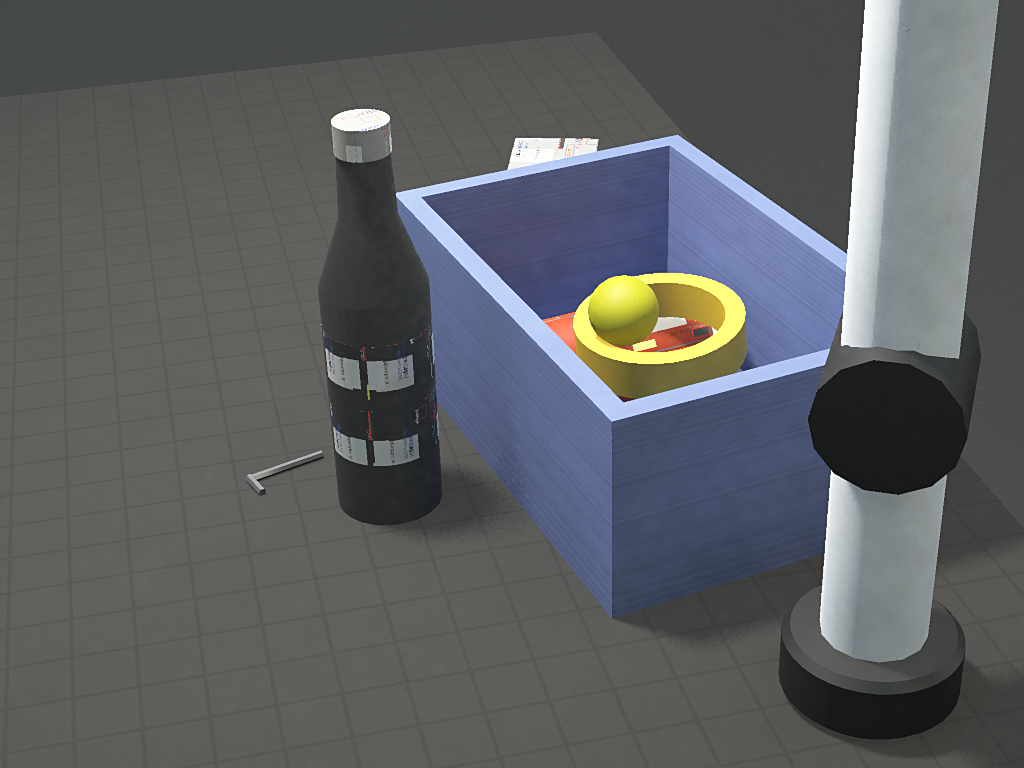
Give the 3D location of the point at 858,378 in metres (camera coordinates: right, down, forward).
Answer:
(0.144, -0.002, 0.716)

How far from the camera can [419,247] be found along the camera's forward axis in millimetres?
1043

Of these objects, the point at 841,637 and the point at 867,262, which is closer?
the point at 867,262

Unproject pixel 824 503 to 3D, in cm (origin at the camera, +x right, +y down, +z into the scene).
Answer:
(16.6, 6.4, 91.5)

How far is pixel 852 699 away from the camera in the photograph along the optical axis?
31.18 inches

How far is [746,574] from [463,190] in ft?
1.024

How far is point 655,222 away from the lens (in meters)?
1.142

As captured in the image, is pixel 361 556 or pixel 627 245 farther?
pixel 627 245

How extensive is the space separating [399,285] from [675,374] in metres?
0.163

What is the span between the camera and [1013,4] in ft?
12.542

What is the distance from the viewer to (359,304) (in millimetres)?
897

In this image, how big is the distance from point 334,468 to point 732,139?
230.6cm

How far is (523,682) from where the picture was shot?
848mm

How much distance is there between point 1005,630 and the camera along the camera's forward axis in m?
0.871

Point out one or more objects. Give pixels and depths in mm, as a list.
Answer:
- bottle [377, 337]: 906 mm
- hex key [280, 469]: 1015 mm

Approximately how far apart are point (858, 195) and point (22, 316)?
2.276 ft

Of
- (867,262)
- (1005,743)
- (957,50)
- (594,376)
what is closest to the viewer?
(957,50)

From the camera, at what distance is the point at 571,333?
1.020m
